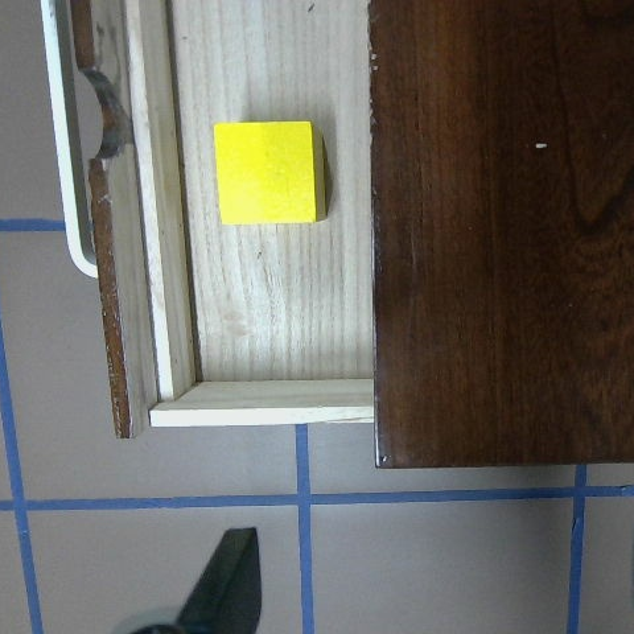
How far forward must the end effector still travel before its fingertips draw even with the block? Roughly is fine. 16cm
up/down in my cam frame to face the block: up
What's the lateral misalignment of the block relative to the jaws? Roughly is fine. left: 8cm
